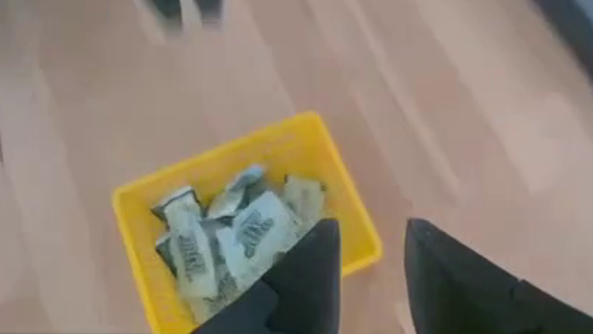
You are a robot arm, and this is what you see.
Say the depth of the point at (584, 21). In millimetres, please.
390
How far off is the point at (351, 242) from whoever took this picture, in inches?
13.3
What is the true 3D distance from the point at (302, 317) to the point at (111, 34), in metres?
0.426
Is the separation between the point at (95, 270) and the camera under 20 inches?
Yes.
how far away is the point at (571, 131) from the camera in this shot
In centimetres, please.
37.7
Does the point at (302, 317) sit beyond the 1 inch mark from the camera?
Yes.
